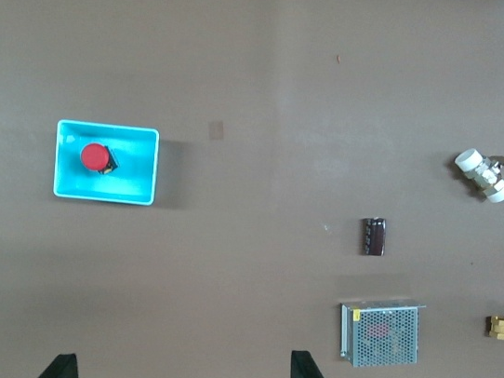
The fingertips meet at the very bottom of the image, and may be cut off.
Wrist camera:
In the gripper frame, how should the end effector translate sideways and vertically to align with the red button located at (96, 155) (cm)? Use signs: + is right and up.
[-14.8, 12.9]
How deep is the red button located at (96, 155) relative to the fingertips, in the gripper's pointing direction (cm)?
35.1
